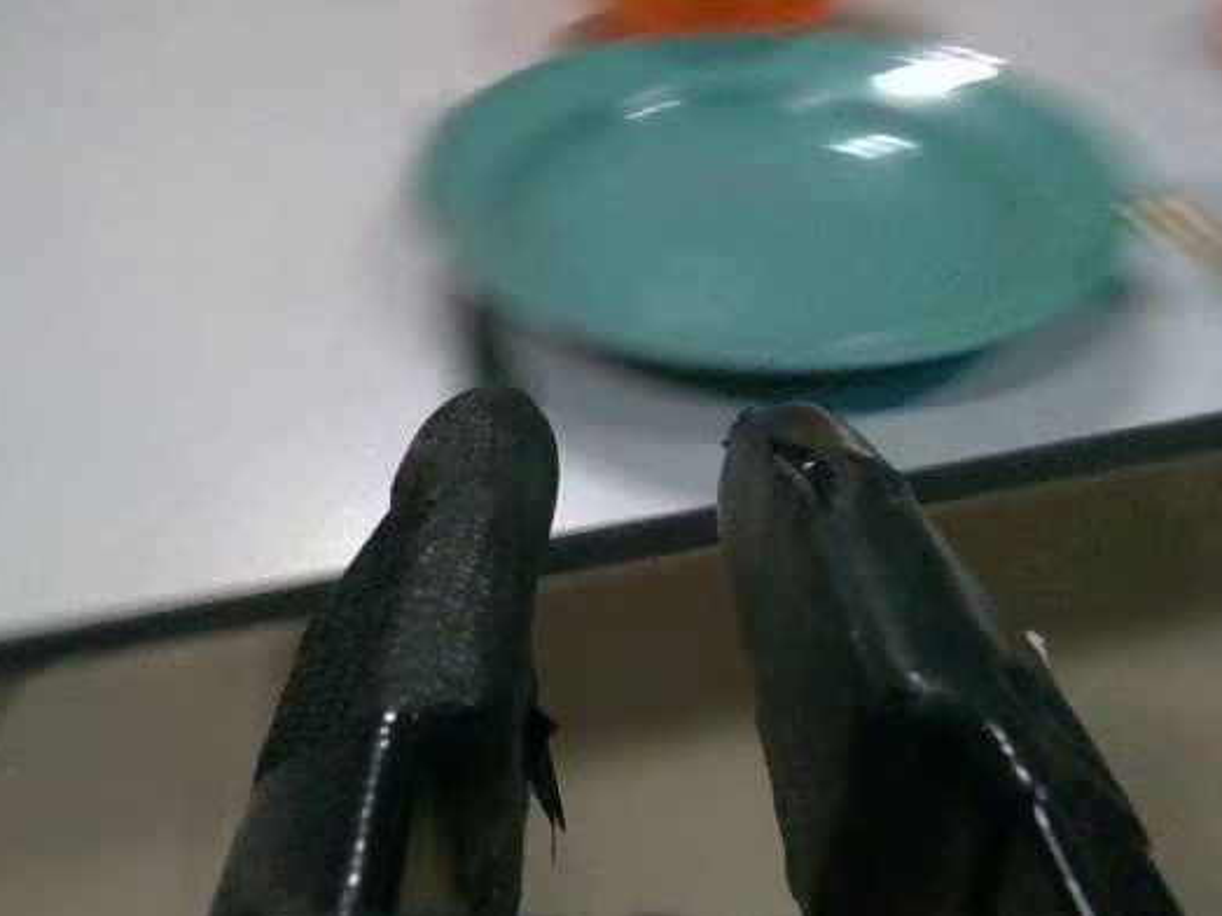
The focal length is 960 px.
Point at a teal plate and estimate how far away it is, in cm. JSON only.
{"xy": [783, 206], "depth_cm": 34.0}
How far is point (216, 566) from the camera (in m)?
0.24
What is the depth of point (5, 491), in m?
0.27
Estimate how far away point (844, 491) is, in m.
0.07
